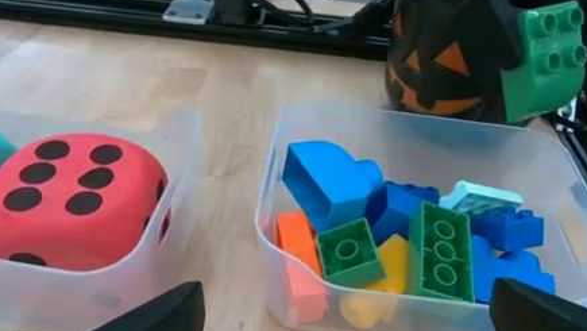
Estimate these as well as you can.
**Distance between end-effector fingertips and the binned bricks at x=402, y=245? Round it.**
Close to 17 cm.

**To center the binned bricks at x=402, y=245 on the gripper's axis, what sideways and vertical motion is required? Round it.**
Move 5 cm right and 5 cm down.

